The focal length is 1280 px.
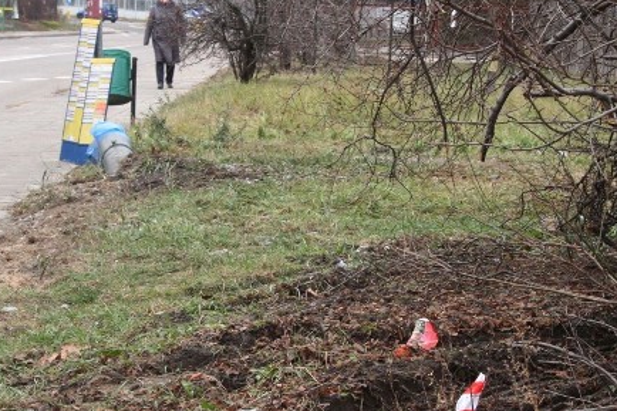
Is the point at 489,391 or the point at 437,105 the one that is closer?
the point at 489,391

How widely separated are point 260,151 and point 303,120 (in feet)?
8.34

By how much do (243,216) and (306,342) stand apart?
3794 millimetres

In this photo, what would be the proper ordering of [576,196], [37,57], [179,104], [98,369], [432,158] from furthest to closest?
[37,57] → [179,104] → [432,158] → [576,196] → [98,369]

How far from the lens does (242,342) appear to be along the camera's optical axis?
19.9 ft

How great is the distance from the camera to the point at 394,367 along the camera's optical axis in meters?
5.45

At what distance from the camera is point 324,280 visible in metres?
7.11

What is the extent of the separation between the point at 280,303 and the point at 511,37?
2.24 m

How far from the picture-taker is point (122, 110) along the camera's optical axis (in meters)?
21.4

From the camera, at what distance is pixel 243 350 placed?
19.6 feet

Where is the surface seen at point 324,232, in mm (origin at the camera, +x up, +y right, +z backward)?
(-185, 111, -8753)

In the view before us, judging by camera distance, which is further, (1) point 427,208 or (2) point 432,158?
(2) point 432,158

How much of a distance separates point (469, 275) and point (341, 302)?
2.20ft

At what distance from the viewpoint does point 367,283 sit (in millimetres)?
6910

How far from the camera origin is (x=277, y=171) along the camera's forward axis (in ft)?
40.2

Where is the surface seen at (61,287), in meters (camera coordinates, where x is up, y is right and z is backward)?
(-0.50, -1.49, -7.69)

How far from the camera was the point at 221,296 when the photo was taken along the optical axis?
7010 millimetres

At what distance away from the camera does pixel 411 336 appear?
5.83 m

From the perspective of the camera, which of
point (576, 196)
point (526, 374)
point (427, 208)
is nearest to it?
point (526, 374)

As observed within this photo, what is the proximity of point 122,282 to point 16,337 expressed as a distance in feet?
4.01

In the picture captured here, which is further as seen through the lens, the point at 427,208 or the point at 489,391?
the point at 427,208

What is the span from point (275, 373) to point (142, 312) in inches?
58.6

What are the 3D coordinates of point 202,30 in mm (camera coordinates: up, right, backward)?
(3037, -1844, -22413)
